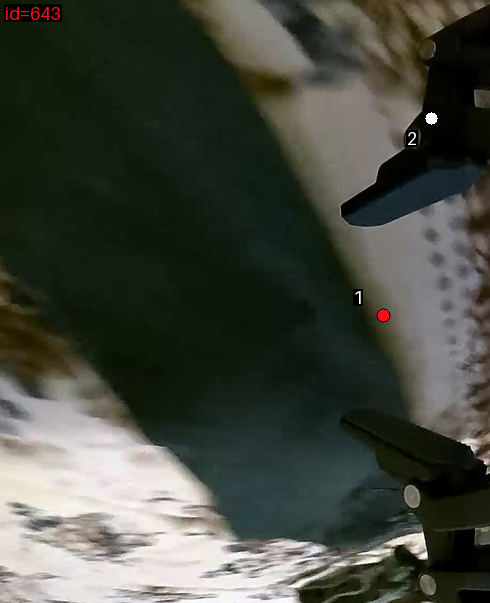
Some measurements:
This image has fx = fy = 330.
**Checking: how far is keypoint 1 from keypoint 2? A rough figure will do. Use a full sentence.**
The segment joining keypoint 1 and keypoint 2 has a length of 0.16 m.

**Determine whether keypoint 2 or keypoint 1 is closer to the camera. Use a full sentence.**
Between keypoint 2 and keypoint 1, the one more in the foreground is keypoint 2.

